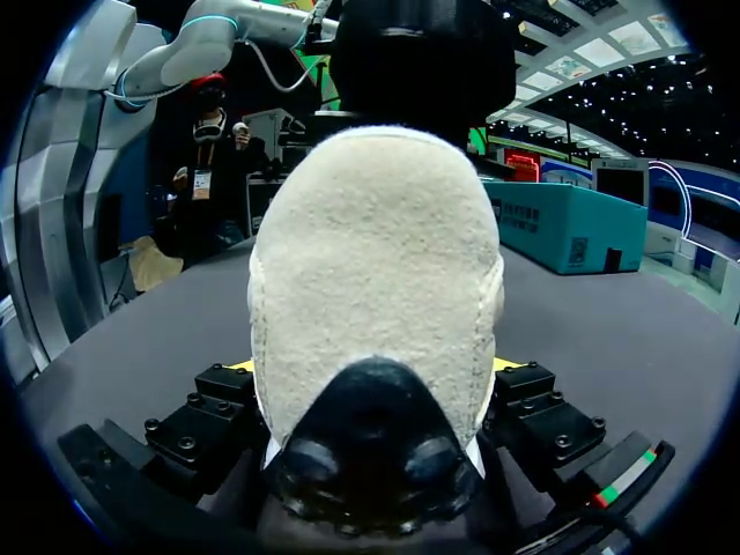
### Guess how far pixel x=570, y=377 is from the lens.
Its depth is about 0.115 m.

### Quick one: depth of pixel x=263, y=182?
Maybe 2.032 m.

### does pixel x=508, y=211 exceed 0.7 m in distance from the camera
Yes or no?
no

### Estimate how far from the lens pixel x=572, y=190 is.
About 0.261 m from the camera.

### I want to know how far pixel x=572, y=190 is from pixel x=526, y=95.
roughly 8.597 m

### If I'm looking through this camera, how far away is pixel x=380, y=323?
I'd estimate 0.053 m.

